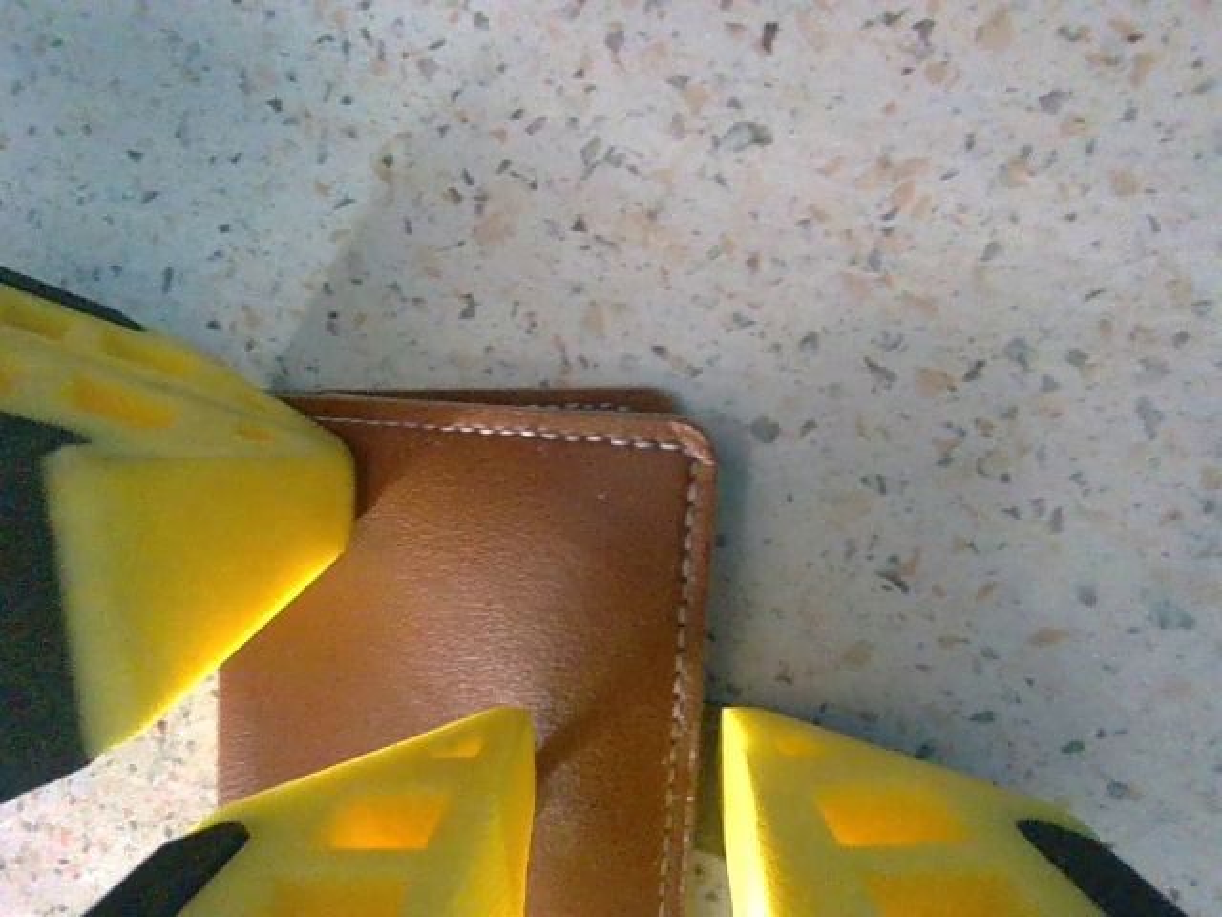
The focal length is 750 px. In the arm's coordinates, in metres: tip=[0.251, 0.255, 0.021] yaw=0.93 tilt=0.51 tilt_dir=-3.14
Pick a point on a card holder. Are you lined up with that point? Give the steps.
Card holder: pixel (478, 612)
Spot straight below the gripper: (631, 736)
Gap right in the picture ~ -0.021 m
Gap up in the picture ~ 0.015 m
Picture right, in the arm's axes = (cos(yaw), sin(yaw)) = (cos(0.93), sin(0.93)) = (0.598, 0.802)
Picture up, in the arm's axes = (-sin(yaw), cos(yaw)) = (-0.802, 0.598)
Move = gap right * picture right + gap up * picture up = -0.021 * (0.598, 0.802) + 0.015 * (-0.802, 0.598) = (-0.025, -0.008) m
New position = tip + move = (0.251, 0.255) + (-0.025, -0.008) = (0.226, 0.247) m
Distance to move = sqrt((-0.025)**2 + (-0.008)**2) = 0.026 m
Lined up (within 0.02 m)? 0.026 >= 0.02, so no
